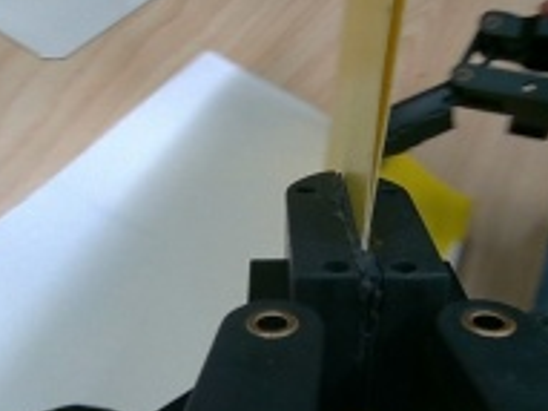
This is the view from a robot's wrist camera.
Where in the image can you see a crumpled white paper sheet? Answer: Not in frame.
